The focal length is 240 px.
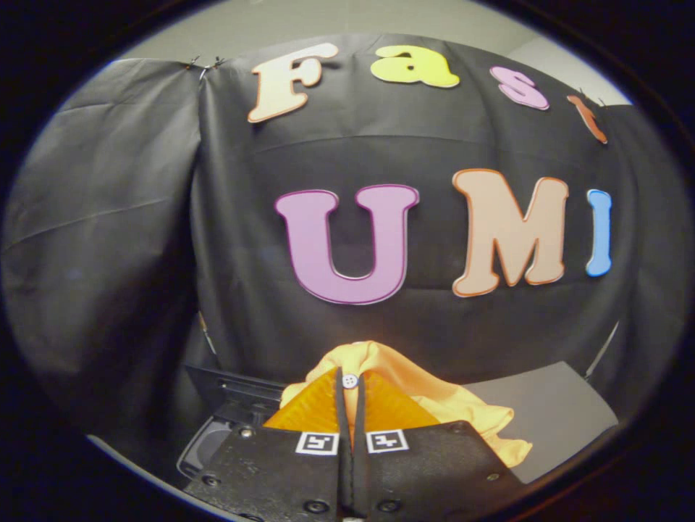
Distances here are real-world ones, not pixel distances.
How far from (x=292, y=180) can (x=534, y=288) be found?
630 mm

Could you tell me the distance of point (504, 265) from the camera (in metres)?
0.421

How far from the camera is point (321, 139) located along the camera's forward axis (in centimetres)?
44.9

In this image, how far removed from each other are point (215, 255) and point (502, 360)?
31.71 inches

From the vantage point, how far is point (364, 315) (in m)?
0.530

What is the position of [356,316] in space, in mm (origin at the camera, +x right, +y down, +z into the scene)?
(21, 147, 534)

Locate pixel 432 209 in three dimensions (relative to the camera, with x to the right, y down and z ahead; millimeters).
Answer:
(165, -116, 434)

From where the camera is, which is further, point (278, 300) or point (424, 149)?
point (278, 300)

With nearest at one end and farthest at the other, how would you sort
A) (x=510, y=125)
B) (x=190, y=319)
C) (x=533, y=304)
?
(x=510, y=125) < (x=533, y=304) < (x=190, y=319)

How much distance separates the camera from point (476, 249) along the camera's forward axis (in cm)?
42.5

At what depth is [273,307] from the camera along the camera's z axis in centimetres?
56.8

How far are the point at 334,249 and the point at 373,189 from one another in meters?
0.168

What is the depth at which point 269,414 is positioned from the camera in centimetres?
33.4

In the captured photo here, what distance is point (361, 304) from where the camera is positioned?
0.524m

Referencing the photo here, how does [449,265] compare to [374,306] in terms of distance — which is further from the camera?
[374,306]

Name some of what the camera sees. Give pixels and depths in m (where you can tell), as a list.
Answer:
- grey tabletop (558, 413)
- dark washing machine (225, 406): 0.372 m

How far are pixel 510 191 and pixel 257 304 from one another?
663 millimetres

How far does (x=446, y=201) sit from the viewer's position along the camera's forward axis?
1.390ft
